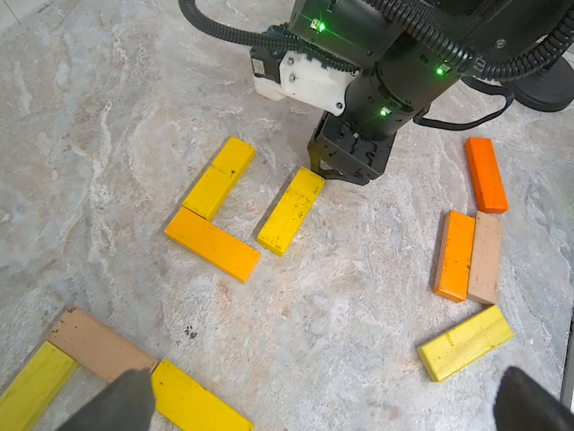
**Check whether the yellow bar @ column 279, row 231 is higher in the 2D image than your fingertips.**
Yes.

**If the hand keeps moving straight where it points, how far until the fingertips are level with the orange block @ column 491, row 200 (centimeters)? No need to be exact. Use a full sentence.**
Projected onto the approach axis, the distance from the fingertips to the orange block @ column 491, row 200 comes to 29 centimeters.

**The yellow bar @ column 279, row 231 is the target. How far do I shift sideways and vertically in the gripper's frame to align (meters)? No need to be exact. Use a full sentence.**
The in-plane displacement from the gripper axis to the yellow bar @ column 279, row 231 amounts to 0.04 meters to the left and 0.12 meters down.

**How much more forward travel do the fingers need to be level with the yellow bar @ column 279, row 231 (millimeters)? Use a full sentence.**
The along-axis distance from the fingertips to the yellow bar @ column 279, row 231 works out to 232 millimeters.

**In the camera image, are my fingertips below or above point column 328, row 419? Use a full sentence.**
In the camera image, the fingertips are above point column 328, row 419.

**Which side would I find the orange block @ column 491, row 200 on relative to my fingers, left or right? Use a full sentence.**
In the photo, the orange block @ column 491, row 200 is found to the right of the gripper.

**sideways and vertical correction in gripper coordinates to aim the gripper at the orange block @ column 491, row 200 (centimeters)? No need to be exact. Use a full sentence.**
In the gripper's own frame, pointing the fingers straight at the orange block @ column 491, row 200 calls for a shift of 19 centimeters to the right and 12 centimeters down.

